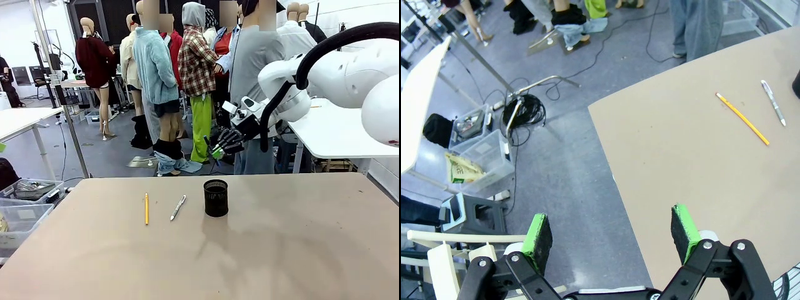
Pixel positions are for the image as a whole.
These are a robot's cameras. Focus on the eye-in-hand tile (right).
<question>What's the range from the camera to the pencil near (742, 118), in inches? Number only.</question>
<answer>18.4</answer>
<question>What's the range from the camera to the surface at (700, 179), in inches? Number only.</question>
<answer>17.9</answer>
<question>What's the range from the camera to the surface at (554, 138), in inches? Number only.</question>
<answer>68.9</answer>
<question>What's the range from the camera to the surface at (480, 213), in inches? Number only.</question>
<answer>66.7</answer>
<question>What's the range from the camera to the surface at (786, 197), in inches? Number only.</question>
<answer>14.5</answer>
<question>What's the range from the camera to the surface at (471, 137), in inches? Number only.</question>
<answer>78.0</answer>
